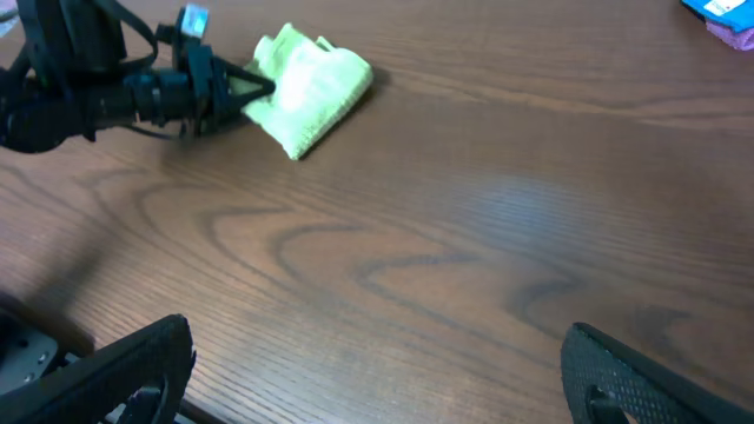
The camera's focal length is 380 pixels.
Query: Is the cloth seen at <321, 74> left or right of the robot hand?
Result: Left, I think.
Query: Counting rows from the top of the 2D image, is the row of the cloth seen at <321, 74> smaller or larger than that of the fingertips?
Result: The row number is smaller for the cloth seen at <321, 74>.
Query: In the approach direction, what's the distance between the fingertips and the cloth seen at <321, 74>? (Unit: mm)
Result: 396 millimetres more.
